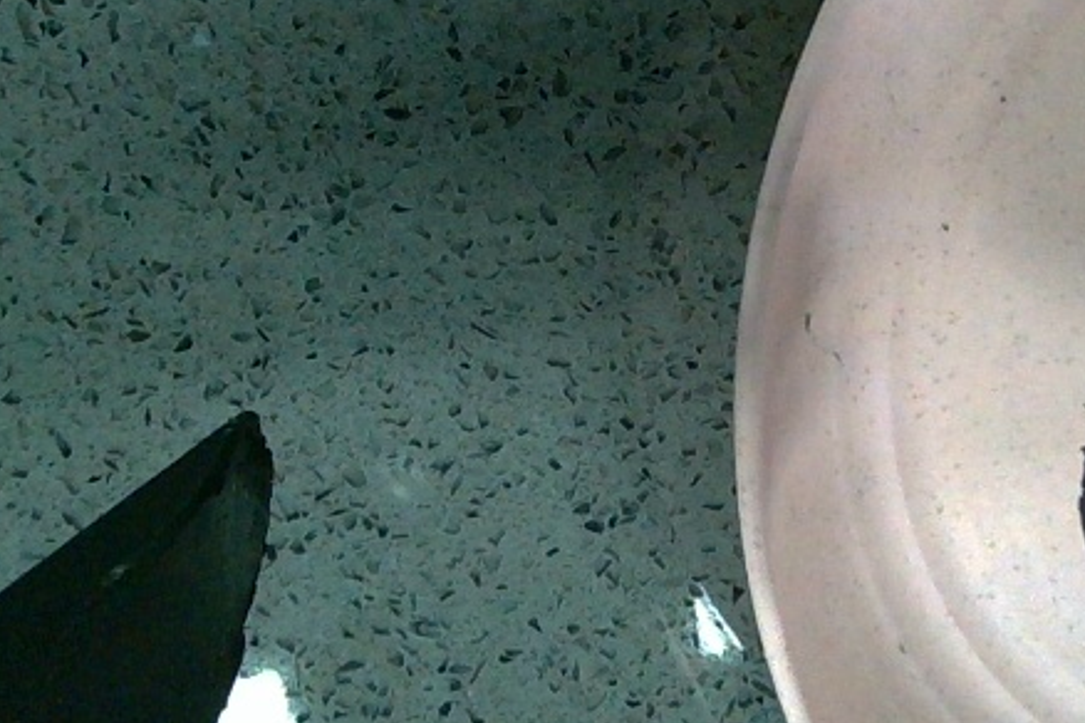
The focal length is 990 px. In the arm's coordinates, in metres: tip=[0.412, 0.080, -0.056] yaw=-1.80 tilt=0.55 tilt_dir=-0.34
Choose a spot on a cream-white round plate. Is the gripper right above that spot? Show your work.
Cream-white round plate: at (1073, 181)
Where the gripper would land: (627, 404)
Offset right in the image ≈ 0.063 m
Offset up in the image ≈ 0.033 m
Image right, in the arm's axes = (cos(yaw), sin(yaw)) = (cos(-1.80), sin(-1.80)) = (-0.227, -0.974)
Image up, in the arm's axes = (-sin(yaw), cos(yaw)) = (0.974, -0.227)
Move = offset right × image right + offset up × image up = 0.063 × (-0.227, -0.974) + 0.033 × (0.974, -0.227) = (0.018, -0.069) m
Target = tip + move = (0.412, 0.080) + (0.018, -0.069) = (0.430, 0.011) m
Length of the move = √(0.018² + (-0.069)²) = 0.071 m
Lined up (within 0.02 m)? 0.071 ≥ 0.02, so no
